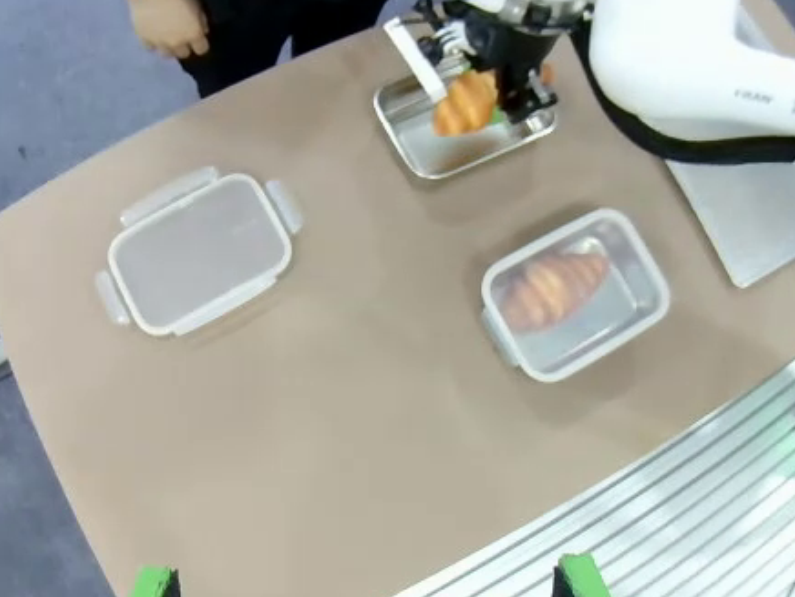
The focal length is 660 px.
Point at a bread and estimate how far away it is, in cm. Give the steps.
Position in the image: (553, 285)
Endpoints: (530, 261), (574, 312)
Apparent size = sqrt((574 - 530)^2 + (312 - 261)^2) = 67 px
Real size: about 7.1 cm
Distance = focal length * real size / apparent size = 660 * 7.1 / 67 = 69.9 cm
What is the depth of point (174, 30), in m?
0.650
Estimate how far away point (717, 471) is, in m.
0.843
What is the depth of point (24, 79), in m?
1.636
